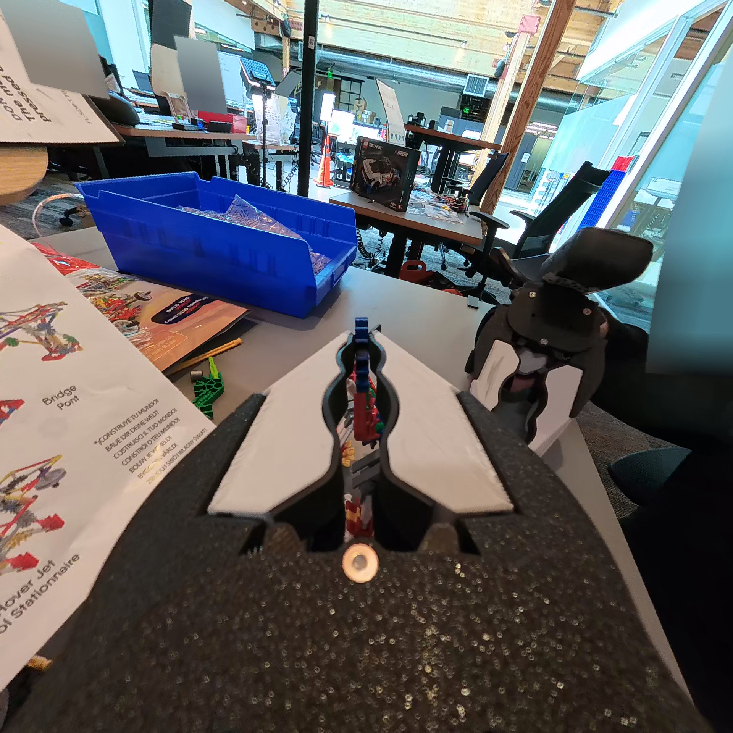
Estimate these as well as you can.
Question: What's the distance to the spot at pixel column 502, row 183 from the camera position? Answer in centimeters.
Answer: 330.6

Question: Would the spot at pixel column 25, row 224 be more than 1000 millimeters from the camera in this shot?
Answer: yes

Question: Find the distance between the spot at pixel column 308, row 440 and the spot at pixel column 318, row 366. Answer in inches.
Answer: 1.4

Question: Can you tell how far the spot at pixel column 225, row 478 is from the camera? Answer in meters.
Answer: 0.069

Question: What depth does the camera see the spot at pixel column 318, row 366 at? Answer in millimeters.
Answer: 108

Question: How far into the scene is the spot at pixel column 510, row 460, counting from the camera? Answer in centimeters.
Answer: 7.3

